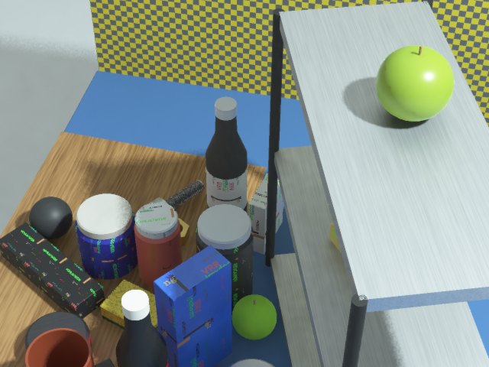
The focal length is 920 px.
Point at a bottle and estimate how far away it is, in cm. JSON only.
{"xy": [226, 159], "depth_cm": 129.5}
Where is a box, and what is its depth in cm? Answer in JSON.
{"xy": [51, 271], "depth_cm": 129.8}
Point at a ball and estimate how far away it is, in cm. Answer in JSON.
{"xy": [51, 217], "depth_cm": 134.4}
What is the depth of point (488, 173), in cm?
86.1
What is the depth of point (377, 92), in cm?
89.7
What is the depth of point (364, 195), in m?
0.840
